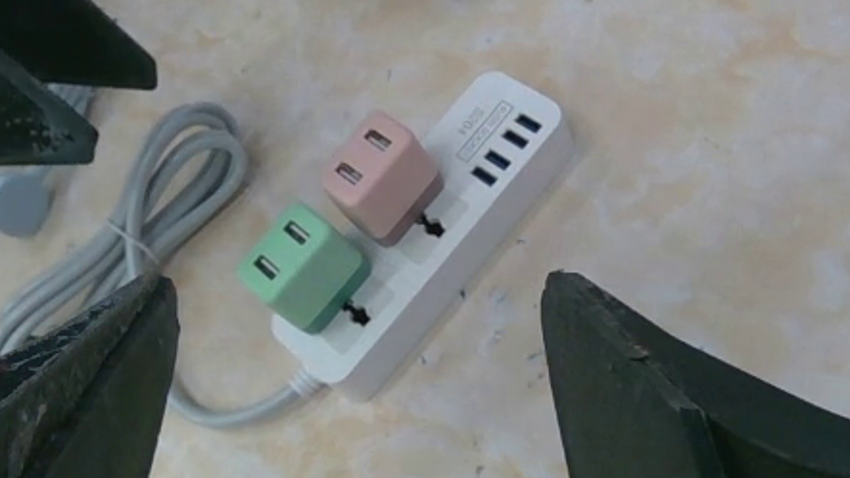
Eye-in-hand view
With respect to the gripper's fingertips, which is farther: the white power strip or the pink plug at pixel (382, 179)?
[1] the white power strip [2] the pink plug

1

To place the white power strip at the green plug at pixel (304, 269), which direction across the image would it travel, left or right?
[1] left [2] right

1

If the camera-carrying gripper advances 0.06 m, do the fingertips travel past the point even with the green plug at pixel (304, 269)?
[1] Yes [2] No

2

